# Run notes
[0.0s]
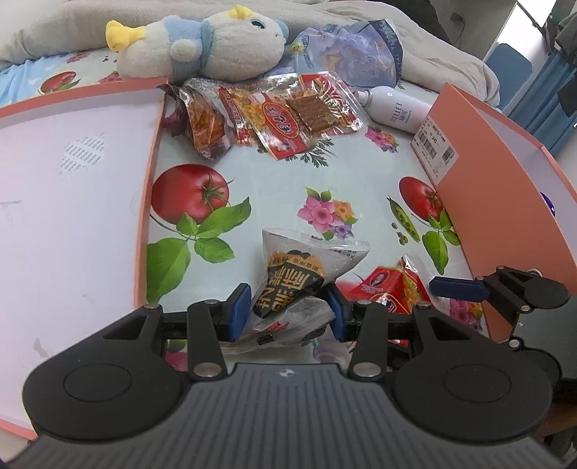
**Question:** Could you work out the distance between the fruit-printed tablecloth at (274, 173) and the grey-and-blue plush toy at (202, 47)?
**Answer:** 0.19 m

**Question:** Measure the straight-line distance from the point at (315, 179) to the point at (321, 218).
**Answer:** 0.05 m

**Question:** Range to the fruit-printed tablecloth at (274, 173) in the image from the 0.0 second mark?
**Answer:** 0.26 m

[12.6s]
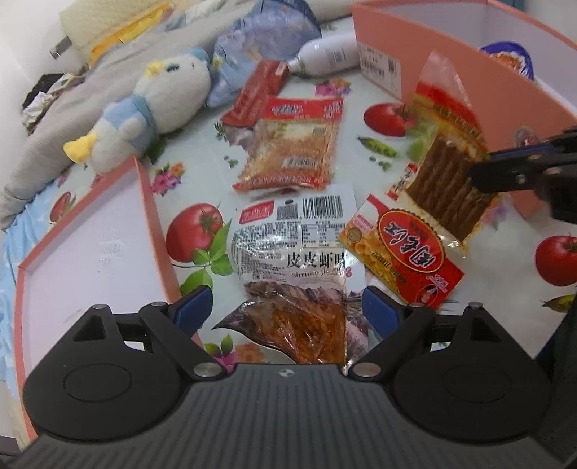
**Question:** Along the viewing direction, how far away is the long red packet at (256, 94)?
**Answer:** 0.35 m

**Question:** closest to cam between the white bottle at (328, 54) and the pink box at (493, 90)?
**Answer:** the pink box

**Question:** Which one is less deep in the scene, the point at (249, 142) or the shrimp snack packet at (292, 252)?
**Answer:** the shrimp snack packet at (292, 252)

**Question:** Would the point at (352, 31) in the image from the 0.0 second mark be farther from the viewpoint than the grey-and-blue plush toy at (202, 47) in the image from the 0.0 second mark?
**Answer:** yes

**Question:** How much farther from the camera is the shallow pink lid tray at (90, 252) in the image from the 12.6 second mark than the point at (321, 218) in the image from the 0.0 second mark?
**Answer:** 0.05 m

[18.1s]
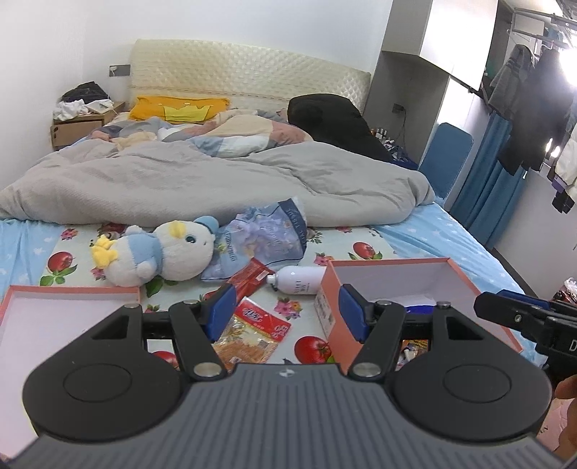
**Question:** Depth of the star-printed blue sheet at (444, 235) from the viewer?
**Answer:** 0.92 m

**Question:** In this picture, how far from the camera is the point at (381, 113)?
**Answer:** 2.09 m

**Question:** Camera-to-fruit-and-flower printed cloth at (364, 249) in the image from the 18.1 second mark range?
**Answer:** 0.73 m

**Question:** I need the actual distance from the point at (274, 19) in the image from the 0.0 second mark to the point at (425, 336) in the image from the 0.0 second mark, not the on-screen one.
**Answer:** 0.46 m

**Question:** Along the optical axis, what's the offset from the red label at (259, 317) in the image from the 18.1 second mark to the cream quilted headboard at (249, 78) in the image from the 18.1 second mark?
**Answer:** 1.21 m

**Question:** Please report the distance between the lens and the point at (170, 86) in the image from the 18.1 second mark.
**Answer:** 1.55 m

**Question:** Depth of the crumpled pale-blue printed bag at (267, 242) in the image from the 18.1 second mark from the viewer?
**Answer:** 0.57 m

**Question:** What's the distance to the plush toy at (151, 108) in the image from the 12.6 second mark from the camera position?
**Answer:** 0.31 m

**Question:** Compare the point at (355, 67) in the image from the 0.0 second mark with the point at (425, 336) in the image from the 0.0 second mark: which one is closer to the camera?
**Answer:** the point at (425, 336) in the image from the 0.0 second mark

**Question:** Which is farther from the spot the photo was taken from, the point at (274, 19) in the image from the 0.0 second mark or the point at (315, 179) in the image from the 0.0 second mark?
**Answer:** the point at (274, 19) in the image from the 0.0 second mark

